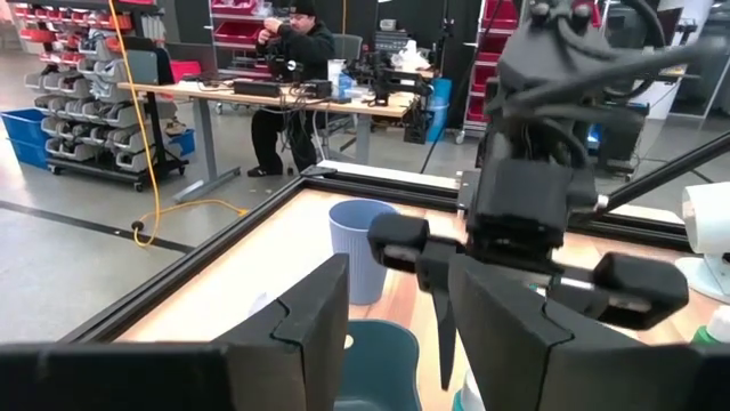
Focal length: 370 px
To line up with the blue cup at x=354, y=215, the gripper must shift left.
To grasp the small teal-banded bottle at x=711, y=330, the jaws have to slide right.
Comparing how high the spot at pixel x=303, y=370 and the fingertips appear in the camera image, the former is lower.
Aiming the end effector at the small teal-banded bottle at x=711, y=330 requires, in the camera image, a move down.
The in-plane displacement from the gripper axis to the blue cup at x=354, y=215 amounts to 2.8 cm to the left and 10.2 cm down.
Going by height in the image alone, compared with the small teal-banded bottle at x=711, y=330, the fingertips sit higher.
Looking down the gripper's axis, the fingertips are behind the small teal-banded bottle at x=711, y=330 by 15.5 cm.
